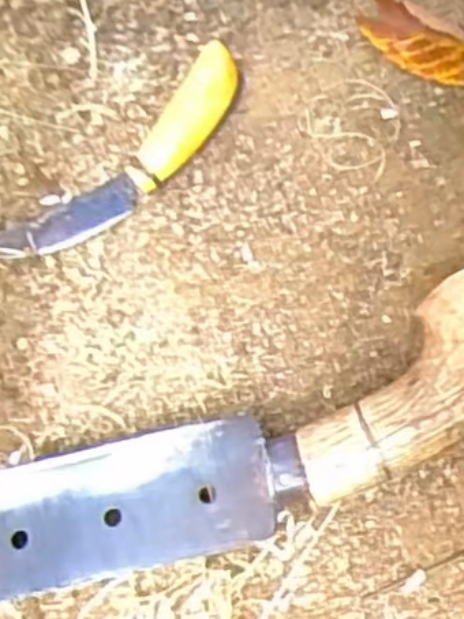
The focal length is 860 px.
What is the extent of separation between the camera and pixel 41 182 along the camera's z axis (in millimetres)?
610

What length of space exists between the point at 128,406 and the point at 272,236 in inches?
5.68

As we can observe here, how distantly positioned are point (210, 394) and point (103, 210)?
155 mm

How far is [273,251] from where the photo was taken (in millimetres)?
558

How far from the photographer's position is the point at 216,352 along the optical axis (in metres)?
0.53

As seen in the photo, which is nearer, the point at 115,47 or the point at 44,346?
the point at 44,346

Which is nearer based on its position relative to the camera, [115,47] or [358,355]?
[358,355]

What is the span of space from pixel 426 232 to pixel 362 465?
0.19m

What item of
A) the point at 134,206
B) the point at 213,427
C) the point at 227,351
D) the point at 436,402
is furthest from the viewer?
the point at 134,206

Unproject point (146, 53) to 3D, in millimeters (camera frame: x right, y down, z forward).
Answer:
(-59, -181, 626)

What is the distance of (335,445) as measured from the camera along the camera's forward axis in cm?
43.6

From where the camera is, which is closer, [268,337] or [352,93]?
[268,337]

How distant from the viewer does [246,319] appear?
0.54 m

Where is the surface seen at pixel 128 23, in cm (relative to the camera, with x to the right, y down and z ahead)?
(-7.4, -20.8, 64.6)

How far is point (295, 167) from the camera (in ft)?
1.93

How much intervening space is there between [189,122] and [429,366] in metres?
0.25

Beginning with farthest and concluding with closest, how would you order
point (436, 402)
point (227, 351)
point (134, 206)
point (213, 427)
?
point (134, 206) → point (227, 351) → point (213, 427) → point (436, 402)

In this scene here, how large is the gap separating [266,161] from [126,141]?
9.8 centimetres

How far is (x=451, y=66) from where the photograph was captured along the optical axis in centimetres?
60.5

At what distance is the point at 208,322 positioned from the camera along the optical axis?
1.770ft

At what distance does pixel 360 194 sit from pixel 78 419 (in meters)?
0.23

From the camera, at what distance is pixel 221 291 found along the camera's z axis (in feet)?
1.79

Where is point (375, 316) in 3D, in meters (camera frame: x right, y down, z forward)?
(0.089, 0.005, 0.530)
